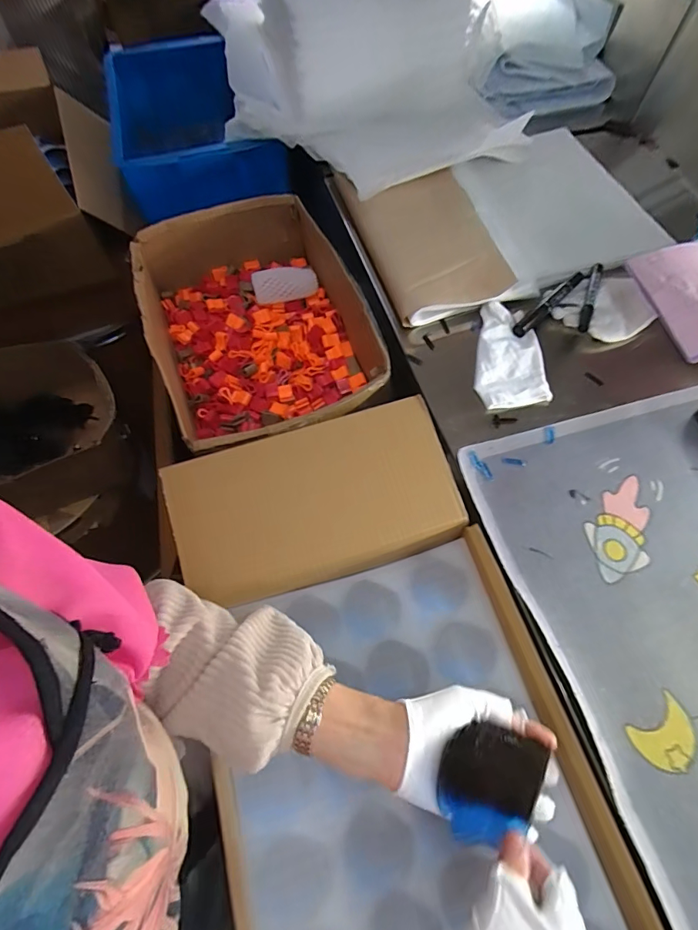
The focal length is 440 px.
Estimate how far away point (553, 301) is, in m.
0.589
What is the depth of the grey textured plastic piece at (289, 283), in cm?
74.2
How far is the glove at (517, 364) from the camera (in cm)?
56.4
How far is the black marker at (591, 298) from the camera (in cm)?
60.4
